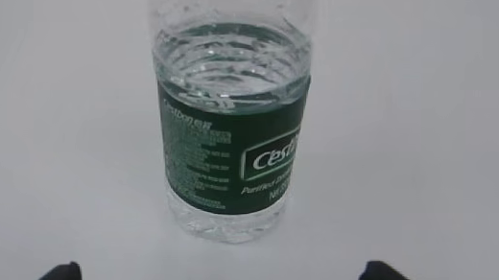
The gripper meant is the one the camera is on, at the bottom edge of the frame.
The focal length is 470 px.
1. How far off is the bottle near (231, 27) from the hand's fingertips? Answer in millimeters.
86 mm
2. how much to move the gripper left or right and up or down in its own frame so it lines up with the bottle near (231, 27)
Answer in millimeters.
7 mm to the right / 54 mm up
